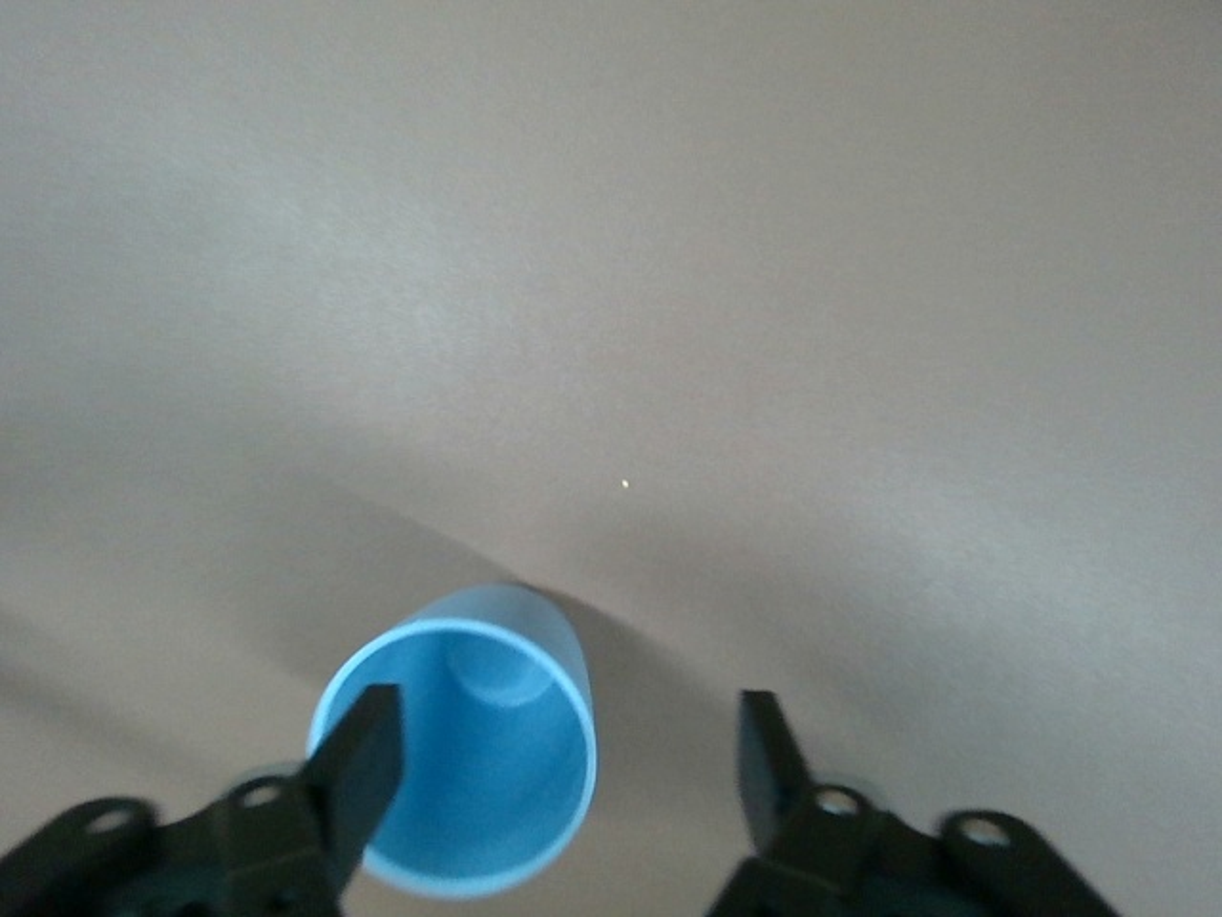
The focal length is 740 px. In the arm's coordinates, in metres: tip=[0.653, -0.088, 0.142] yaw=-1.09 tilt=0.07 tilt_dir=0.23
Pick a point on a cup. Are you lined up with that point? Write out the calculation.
Cup: pixel (485, 663)
Spot straight below the gripper: (578, 683)
Error right in the image ≈ -0.042 m
Error up in the image ≈ -0.022 m (measured parallel to the ground, though from here the point appears above the landing spot)
Image right, in the arm's axes = (cos(yaw), sin(yaw)) = (cos(-1.09), sin(-1.09)) = (0.462, -0.887)
Image up, in the arm's axes = (-sin(yaw), cos(yaw)) = (0.887, 0.462)
Move = error right × image right + error up × image up = -0.042 × (0.462, -0.887) + (-0.022) × (0.887, 0.462) = (-0.039, 0.027) m
Target = tip + move = (0.653, -0.088) + (-0.039, 0.027) = (0.614, -0.061) m
Distance to move = √((-0.039)² + 0.027²) = 0.047 m
Lined up (within 0.02 m)? 0.047 ≥ 0.02, so no
